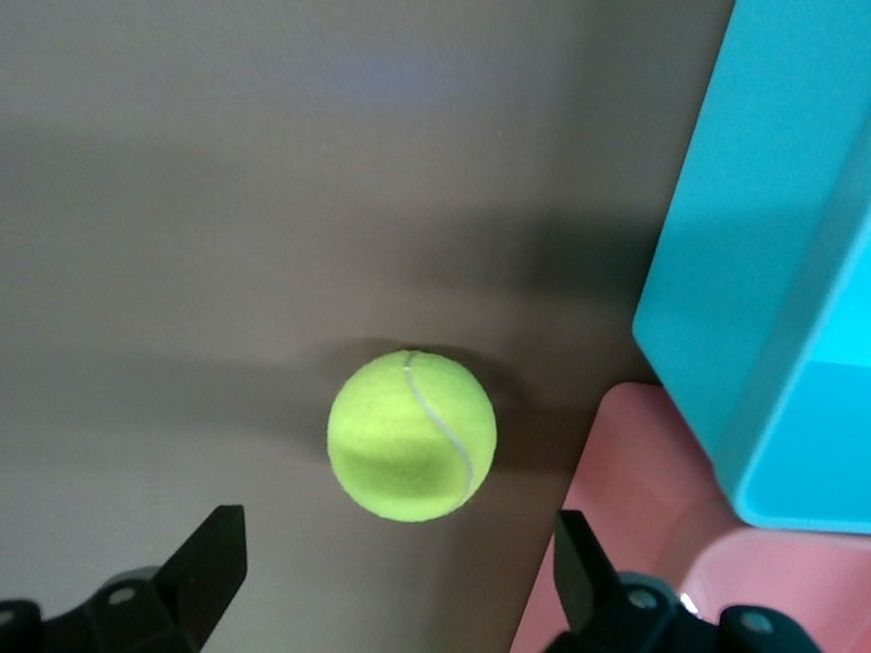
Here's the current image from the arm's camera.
Operator: Looking at the wrist camera feed, what's the up/down separation between the blue bin at [751, 327] and the gripper's pointing line?
a: down by 0.06 m
b: up by 0.06 m
Robot: b
Operator: How deep is the pink bin at [658, 510] relative to the fingertips, in the gripper's pointing direction? Roughly is fine.
Robot: 0.01 m
Operator: teleop check: sideways distance from claw to the blue bin at [751, 327]?
a: right by 0.10 m
b: left by 0.10 m
Robot: a
Operator: To point directly at the ball, which way does the arm need to shift in the wrist camera view, upward or downward?
a: up
b: down
Robot: a
Operator: Along the gripper's pointing direction, would the ball lie beyond a 0.01 m advance?
a: Yes
b: No
Robot: a
Operator: How far left/right must the TCP travel to sit in line with the pink bin at [658, 510]?
a: right by 0.08 m
b: left by 0.08 m
Robot: a
